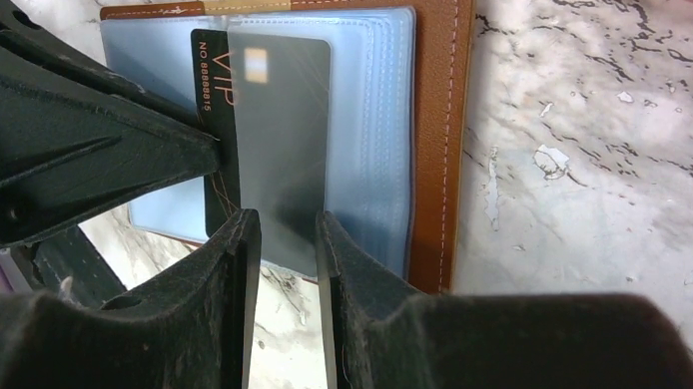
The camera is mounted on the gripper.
Q1. my fingertips and the dark grey VIP credit card located at [263, 72]: how far apart? A rough figure will do. Reply in plain English.
A1. Distance from the claw tips to the dark grey VIP credit card located at [263, 72] is estimated at 0.05 m.

